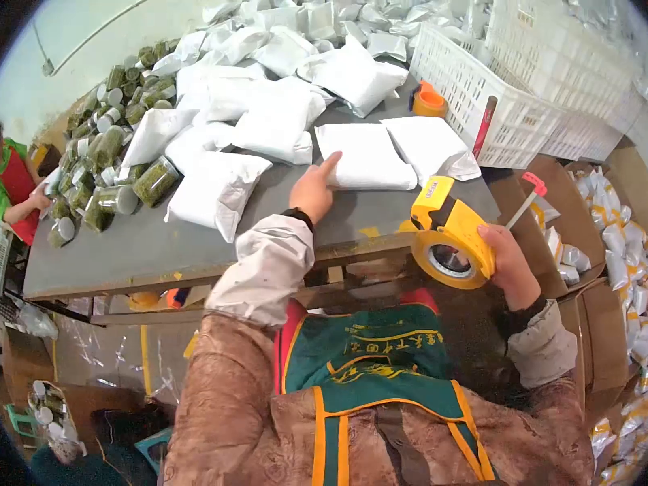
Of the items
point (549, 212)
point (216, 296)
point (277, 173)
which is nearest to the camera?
point (216, 296)

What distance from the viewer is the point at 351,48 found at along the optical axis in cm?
52.6

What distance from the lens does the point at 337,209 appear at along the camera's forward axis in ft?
1.729

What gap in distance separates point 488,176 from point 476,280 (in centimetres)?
69.3

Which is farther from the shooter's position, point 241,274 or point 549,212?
point 549,212

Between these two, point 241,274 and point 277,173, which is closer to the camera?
point 241,274

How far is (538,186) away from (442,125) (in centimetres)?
36.2

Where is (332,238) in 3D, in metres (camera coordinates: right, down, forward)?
(0.016, -0.009, 0.500)

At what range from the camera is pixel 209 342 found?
0.230 metres

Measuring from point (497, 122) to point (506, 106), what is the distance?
5.7cm

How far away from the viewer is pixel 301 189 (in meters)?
0.432

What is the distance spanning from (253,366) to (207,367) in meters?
0.051

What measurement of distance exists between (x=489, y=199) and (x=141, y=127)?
90.6 centimetres

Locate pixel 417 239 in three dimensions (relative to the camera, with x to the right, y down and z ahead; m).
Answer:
(0.149, -0.006, 0.378)

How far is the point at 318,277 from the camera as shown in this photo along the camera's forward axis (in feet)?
3.305

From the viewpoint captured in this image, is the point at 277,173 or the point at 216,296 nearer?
the point at 216,296

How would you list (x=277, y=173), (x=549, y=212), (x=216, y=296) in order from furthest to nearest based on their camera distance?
(x=549, y=212) → (x=277, y=173) → (x=216, y=296)

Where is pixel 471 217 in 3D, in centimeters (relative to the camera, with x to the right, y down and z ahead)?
(20.0, -3.5, 29.5)

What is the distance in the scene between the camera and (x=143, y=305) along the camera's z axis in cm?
80.2

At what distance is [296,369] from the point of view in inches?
20.71

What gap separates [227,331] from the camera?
254 mm

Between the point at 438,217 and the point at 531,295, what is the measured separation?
0.201 metres

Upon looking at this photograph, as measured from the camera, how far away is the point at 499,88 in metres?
0.391
